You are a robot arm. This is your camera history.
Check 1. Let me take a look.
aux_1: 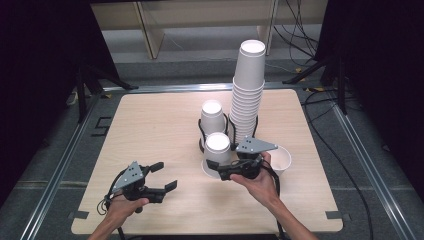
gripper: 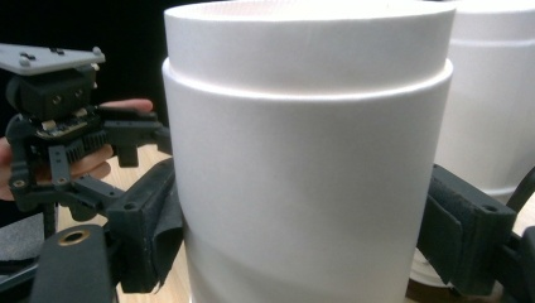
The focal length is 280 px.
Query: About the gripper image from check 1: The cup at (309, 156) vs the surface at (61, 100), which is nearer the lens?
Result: The cup at (309, 156)
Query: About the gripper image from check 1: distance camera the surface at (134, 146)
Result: 25.9 cm
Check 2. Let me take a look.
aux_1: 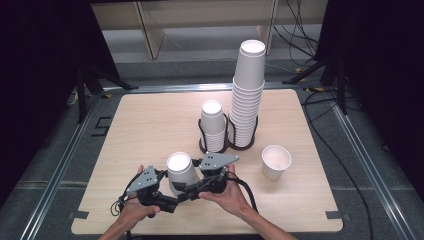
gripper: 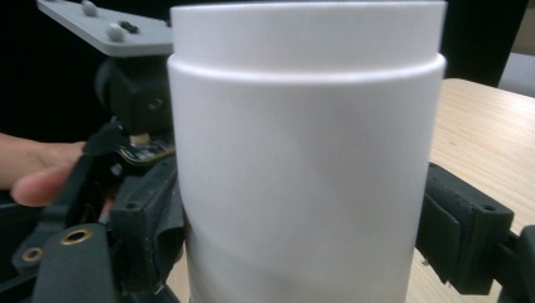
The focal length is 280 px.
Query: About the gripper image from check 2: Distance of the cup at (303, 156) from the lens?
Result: 4.7 cm
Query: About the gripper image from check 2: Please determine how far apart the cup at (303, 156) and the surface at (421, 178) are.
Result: 3.2 cm
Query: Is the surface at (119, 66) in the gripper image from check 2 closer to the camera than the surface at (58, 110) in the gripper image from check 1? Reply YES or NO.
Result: YES
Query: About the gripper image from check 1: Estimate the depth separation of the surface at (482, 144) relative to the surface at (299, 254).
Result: 9.2 cm
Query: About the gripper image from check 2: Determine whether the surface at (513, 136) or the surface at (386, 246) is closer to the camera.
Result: The surface at (386, 246)
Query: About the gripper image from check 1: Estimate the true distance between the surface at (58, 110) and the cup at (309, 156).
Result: 25.0 cm
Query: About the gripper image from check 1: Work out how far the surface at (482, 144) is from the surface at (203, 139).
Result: 16.0 cm
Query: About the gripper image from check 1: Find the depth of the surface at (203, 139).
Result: 5.1 cm
